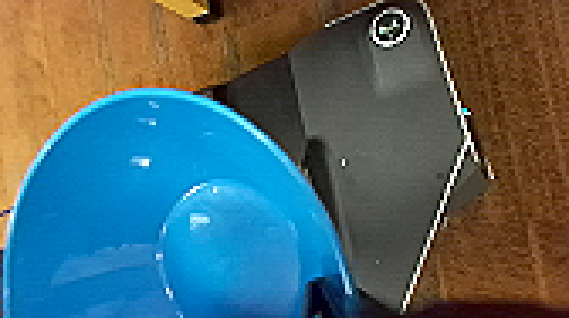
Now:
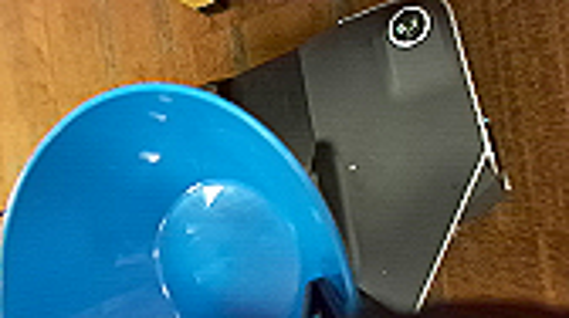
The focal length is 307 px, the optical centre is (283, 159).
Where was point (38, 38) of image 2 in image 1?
[39, 52]
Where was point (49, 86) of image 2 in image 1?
[49, 99]
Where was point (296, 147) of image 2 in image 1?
[288, 145]
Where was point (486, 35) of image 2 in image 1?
[468, 34]
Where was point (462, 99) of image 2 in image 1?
[442, 94]
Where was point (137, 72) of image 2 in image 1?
[135, 82]
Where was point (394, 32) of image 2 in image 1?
[377, 32]
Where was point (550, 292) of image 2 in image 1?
[542, 281]
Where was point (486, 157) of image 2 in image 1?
[467, 147]
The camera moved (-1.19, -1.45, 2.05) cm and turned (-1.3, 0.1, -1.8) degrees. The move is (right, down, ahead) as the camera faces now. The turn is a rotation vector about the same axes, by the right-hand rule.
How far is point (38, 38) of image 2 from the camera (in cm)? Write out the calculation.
In image 1: (39, 52)
Lens distortion: small
Corrected for the turn = (39, 52) rotated by (1.3, -0.1, 1.8) degrees = (40, 36)
Shift in x = 40 - 38 = 2 px, too small to triangulate
Depth by eye: about 144.2 cm
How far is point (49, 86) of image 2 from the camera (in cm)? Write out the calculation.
In image 1: (49, 99)
Lens distortion: small
Corrected for the turn = (49, 99) rotated by (1.3, -0.1, 1.8) degrees = (49, 84)
Shift in y = 84 - 86 = -2 px, too small to triangulate
Depth by eye: about 142.1 cm
